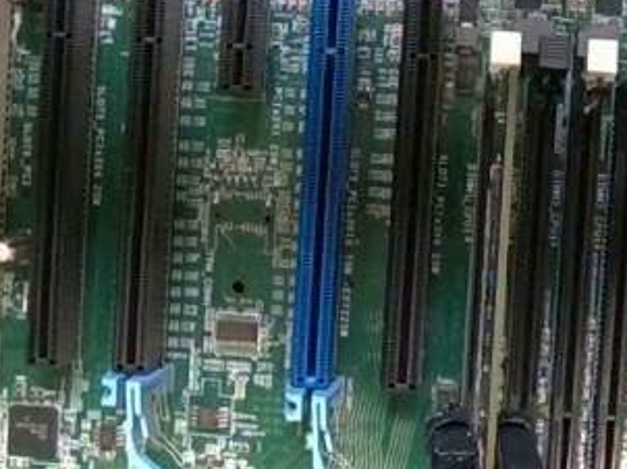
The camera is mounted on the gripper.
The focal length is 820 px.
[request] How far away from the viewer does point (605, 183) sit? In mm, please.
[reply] Approx. 182 mm.
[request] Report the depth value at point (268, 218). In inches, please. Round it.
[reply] Approx. 8 in.
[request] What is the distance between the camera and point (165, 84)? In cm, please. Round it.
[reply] Approx. 19 cm.
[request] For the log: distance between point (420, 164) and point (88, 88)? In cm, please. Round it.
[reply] Approx. 8 cm.
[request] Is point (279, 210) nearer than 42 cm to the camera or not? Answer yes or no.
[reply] Yes.
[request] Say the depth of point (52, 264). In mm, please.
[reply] Approx. 192 mm.
